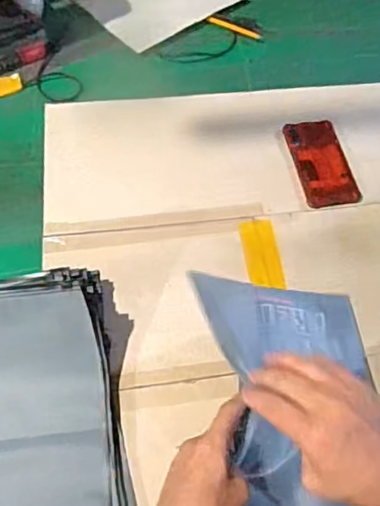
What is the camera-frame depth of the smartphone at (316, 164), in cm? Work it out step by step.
Edges: (307, 121), (337, 206)
Actual size across the line of sight ≈ 13.5 cm
Size in the image = √((337 − 307)² + (206 − 121)²) = 90 px
Focal length ≈ 560 px
Depth = focal length × actual size ÷ size in the image = 560 × 13.5 ÷ 90 = 84.0 cm
